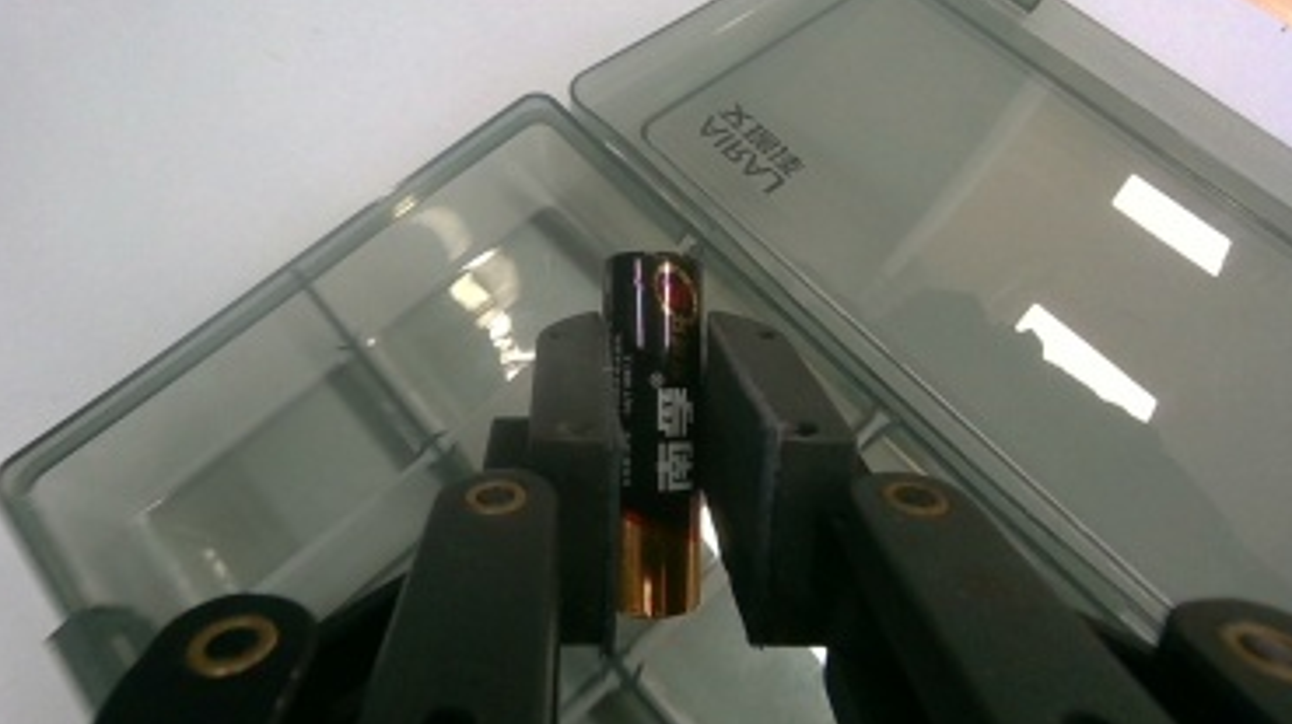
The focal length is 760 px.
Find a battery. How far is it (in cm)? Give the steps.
Pixel: (653, 285)
Edges: (653, 253), (653, 617)
Size in pixels = 617 - 253 = 364 px
True size ≈ 5.1 cm
Depth = focal length · true size / size in pixels = 760 · 5.1 / 364 = 10.6 cm
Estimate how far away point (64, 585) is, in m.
0.131
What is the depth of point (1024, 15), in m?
0.217
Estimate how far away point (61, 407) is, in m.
0.182
